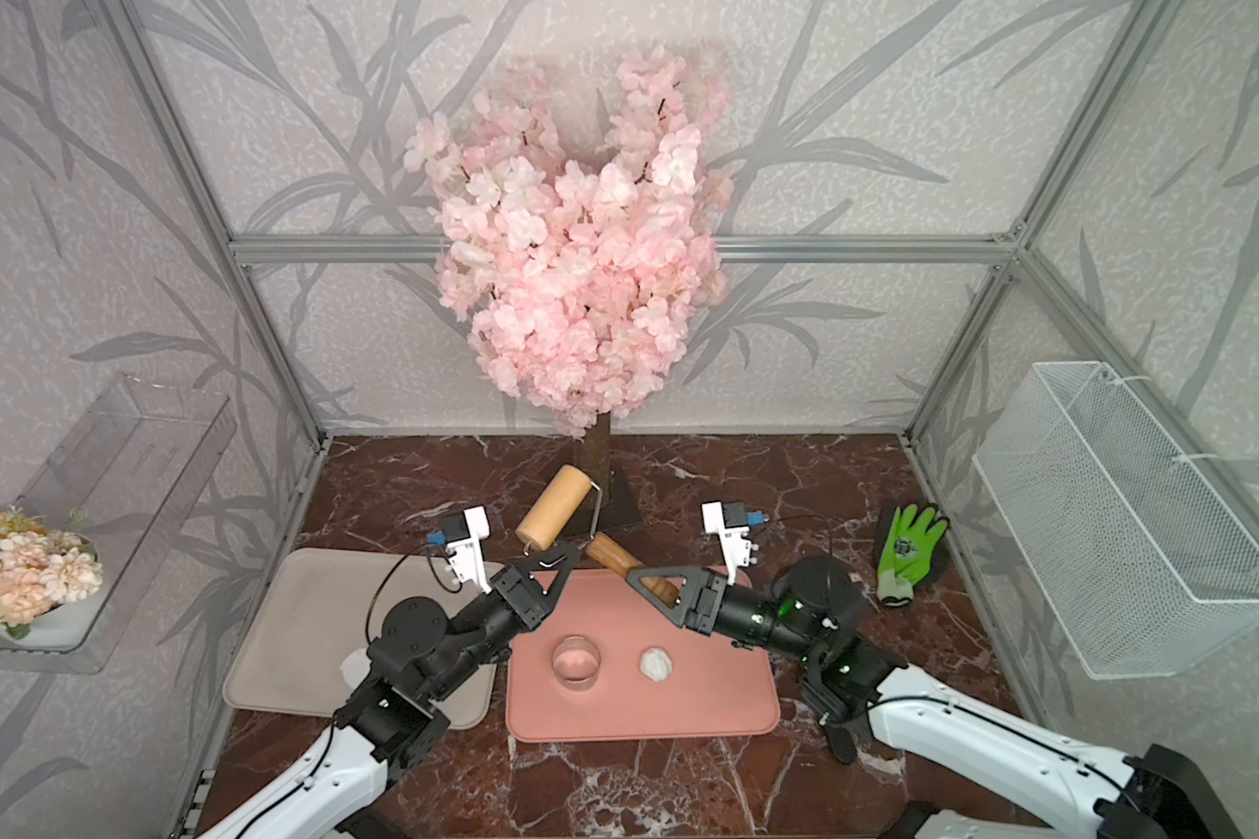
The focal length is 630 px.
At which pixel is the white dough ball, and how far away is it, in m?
(655, 664), 0.899 m
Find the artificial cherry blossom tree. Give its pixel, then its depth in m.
(579, 278), 0.644 m
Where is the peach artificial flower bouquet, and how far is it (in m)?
(6, 570), 0.505 m
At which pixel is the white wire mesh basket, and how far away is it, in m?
(1146, 577), 0.625 m
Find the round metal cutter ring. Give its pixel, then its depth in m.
(575, 658), 0.927 m
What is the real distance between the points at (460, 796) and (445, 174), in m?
0.738
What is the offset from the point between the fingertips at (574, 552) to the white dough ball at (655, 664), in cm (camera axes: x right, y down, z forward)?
11.0, 18.2, 20.9
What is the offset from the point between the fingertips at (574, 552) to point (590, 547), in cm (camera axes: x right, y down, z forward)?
1.7, -0.6, 0.1
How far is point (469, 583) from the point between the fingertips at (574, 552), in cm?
11.8
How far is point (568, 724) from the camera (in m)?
0.877
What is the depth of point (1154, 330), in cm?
76.1
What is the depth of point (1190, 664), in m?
0.678
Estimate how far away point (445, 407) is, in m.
1.226
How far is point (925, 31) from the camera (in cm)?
77.5
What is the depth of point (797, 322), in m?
1.092
